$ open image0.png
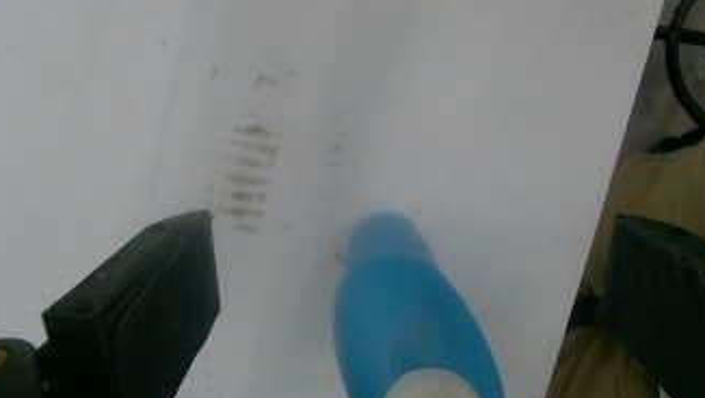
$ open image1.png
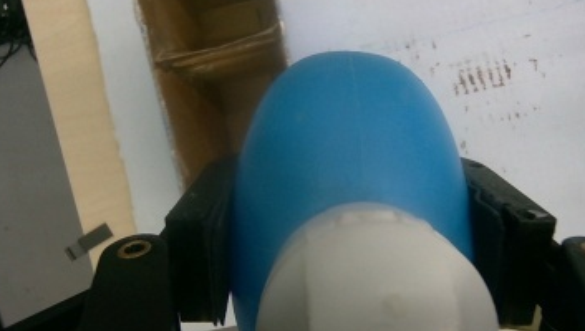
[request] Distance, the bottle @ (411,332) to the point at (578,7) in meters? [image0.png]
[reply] The bottle @ (411,332) and the point at (578,7) sit about 0.259 metres from each other.
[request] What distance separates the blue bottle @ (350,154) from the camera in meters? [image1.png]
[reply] The distance between the lens and the blue bottle @ (350,154) is 0.076 metres.
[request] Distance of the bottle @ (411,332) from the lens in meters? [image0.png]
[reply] The distance from the camera to the bottle @ (411,332) comes out to 0.159 metres.
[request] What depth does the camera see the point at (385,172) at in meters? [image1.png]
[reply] Looking through the camera, the point at (385,172) is about 0.074 metres away.
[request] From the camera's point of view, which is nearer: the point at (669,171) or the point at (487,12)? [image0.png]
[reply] Of the two, the point at (669,171) and the point at (487,12), the one nearest the camera is the point at (487,12).
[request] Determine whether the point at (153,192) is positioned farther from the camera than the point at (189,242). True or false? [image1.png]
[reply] true
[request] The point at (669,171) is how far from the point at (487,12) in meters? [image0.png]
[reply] Going straight from the point at (487,12) to the point at (669,171) covers 0.261 metres.
